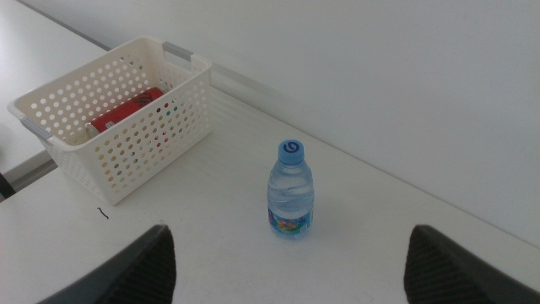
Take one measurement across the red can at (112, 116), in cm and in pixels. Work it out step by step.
True span ≈ 15.9 cm
Opposite edges: (86, 132), (160, 90)
Span in the image = sqrt((160 - 86)^2 + (132 - 90)^2) = 85 px
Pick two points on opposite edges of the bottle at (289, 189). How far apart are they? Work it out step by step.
True span ≈ 5.9 cm
Opposite edges: (267, 189), (313, 189)
Span in the image = 313 - 267 = 46 px
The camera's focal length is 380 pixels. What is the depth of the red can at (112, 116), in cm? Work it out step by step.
Depth = focal length * true span / span in the image = 380 * 15.9 / 85 = 71.1 cm
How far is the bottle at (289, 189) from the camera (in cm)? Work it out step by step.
Depth = focal length * true span / span in the image = 380 * 5.9 / 46 = 48.7 cm
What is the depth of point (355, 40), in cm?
53.2
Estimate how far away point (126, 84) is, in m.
0.713
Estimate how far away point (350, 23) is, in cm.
51.9
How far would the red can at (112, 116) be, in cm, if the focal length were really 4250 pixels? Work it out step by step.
Depth = focal length * true span / span in the image = 4250 * 15.9 / 85 = 795.0 cm
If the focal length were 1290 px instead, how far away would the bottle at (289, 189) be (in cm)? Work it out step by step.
Depth = focal length * true span / span in the image = 1290 * 5.9 / 46 = 165.5 cm
